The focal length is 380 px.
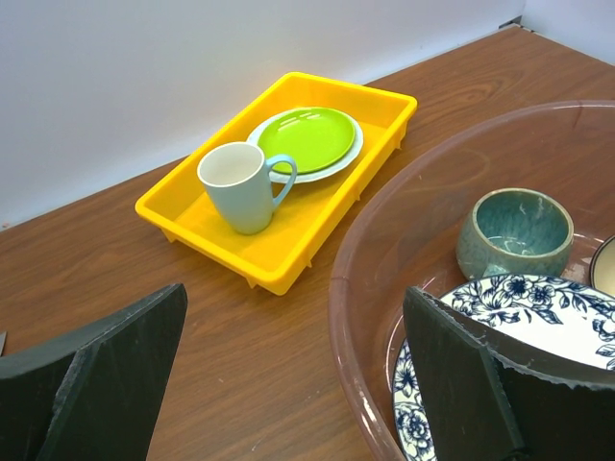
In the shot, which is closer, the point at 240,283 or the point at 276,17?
the point at 240,283

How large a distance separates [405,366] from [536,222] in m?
0.225

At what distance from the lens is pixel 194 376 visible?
0.399m

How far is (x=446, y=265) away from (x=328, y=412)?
211mm

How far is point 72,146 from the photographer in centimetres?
58.4

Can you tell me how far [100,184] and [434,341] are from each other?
67.7cm

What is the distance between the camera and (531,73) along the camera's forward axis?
0.674 metres

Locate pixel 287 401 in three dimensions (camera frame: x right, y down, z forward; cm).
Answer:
(-2.6, 16.7, 37.1)

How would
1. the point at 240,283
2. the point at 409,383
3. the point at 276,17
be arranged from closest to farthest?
the point at 409,383 < the point at 240,283 < the point at 276,17

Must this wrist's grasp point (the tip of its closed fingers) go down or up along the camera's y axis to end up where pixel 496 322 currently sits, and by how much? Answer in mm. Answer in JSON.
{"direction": "down", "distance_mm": 53}

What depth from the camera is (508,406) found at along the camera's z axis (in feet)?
0.230

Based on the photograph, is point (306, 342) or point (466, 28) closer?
point (306, 342)

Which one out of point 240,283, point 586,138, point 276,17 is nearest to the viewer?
point 586,138

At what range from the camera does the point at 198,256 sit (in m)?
0.502

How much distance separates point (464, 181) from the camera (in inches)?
15.05

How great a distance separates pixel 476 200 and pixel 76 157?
1.961ft

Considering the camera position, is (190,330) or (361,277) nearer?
(361,277)

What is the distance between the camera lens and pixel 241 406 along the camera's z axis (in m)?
0.374

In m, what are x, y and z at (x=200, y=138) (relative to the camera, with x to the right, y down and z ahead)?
(-0.204, -0.171, 0.672)

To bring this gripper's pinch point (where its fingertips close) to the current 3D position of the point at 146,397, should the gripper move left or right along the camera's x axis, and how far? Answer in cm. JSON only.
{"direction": "left", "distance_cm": 4.2}

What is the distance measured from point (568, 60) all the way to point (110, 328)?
33.81 inches

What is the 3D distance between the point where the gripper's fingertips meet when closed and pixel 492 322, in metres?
0.246

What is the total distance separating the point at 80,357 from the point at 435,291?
393mm

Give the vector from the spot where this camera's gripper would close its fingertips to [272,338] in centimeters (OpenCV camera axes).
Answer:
(-3.8, 9.2, 26.8)

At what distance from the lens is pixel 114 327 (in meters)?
0.098

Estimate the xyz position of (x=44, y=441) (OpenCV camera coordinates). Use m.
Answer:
(-0.051, 0.039, 0.070)

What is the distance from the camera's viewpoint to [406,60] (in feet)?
2.516
